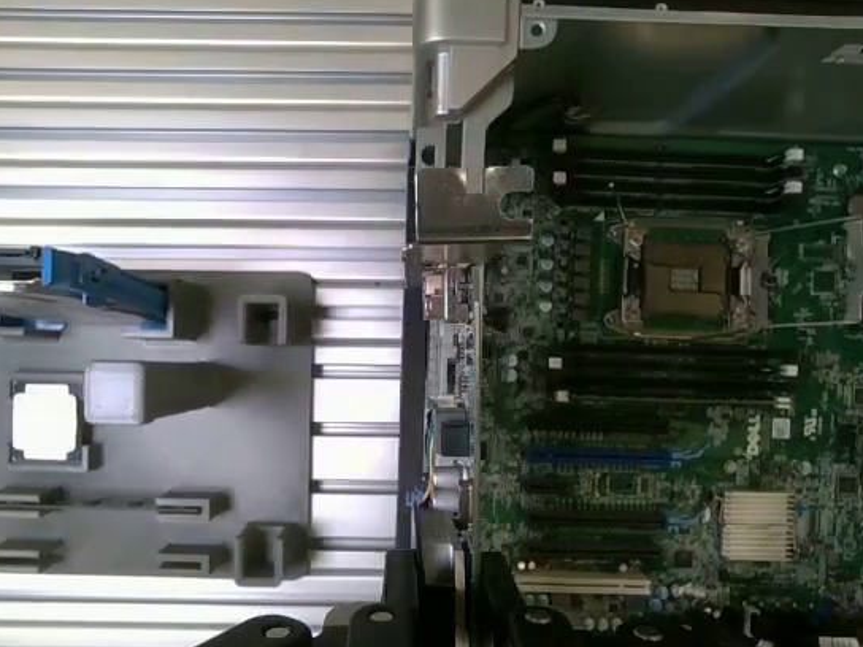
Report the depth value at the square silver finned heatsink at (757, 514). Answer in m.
Its depth is about 0.395 metres.
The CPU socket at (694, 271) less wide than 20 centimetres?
yes
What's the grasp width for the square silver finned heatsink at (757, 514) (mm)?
About 46 millimetres, judging by the image.
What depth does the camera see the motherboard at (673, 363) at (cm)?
It's 39.7 centimetres away.
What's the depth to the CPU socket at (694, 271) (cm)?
Around 39.7 centimetres.
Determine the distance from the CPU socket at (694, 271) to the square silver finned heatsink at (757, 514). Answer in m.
It comes to 0.160 metres.
